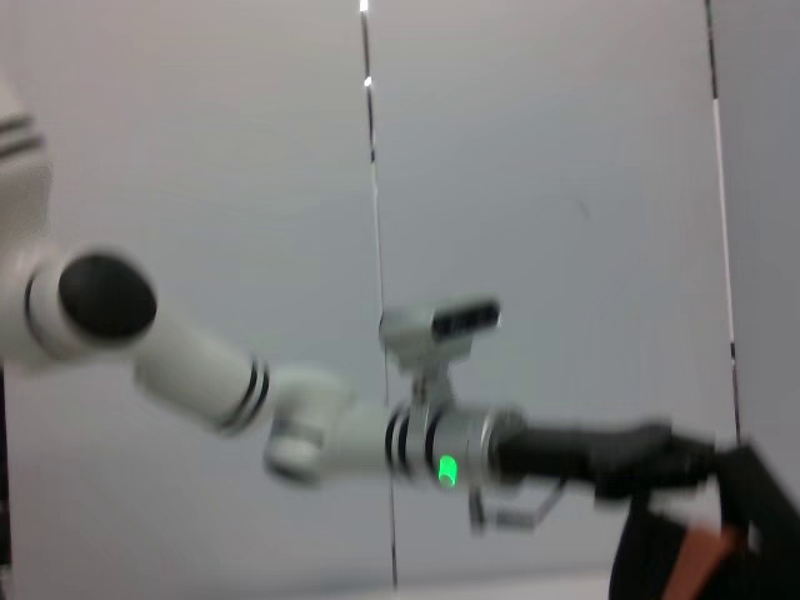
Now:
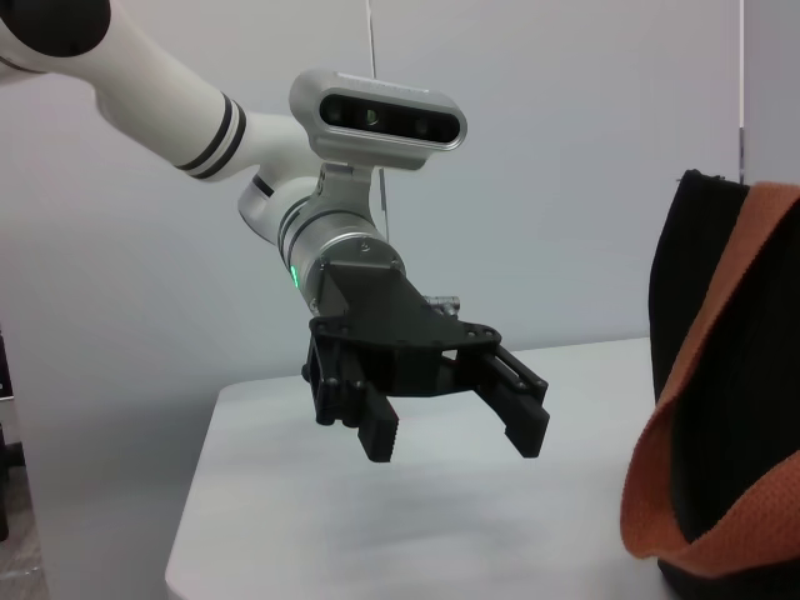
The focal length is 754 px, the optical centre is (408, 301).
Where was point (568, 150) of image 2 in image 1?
[564, 371]
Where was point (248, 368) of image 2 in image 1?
[242, 581]
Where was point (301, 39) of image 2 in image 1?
[315, 268]
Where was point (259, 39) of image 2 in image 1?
[277, 267]
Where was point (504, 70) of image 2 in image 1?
[502, 297]
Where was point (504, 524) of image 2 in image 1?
out of view
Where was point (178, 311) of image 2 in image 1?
[178, 522]
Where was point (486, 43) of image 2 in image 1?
[486, 272]
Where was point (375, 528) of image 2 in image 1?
out of view
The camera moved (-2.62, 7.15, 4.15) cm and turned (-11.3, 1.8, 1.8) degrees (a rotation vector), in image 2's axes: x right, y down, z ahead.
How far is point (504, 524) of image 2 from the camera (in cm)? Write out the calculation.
In image 1: out of view, so can't triangulate
Depth by eye ≈ 52.7 cm
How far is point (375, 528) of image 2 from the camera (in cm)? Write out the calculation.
In image 1: out of view, so can't triangulate
Depth by eye ≈ 53.1 cm
